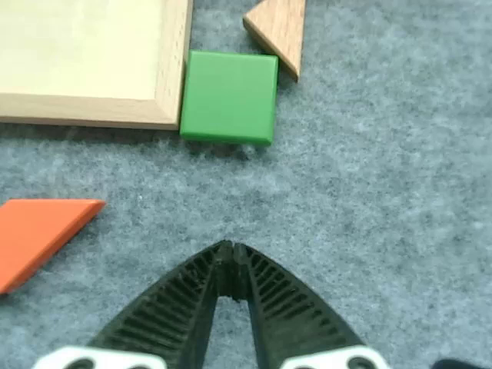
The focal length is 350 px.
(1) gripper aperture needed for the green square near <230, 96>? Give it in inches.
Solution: Roughly 1.4 in.
